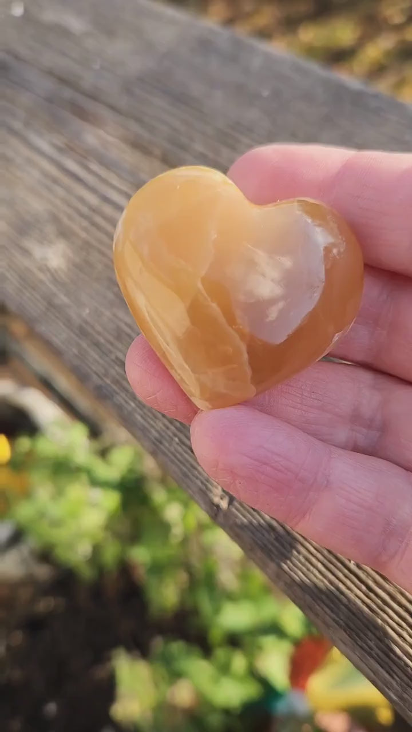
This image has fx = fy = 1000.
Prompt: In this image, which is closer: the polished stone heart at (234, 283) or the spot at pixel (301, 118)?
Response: The polished stone heart at (234, 283)

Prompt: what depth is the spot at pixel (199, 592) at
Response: ~24.3cm

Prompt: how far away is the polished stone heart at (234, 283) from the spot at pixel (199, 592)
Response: ~9.3cm

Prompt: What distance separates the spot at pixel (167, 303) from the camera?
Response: ~18.4cm

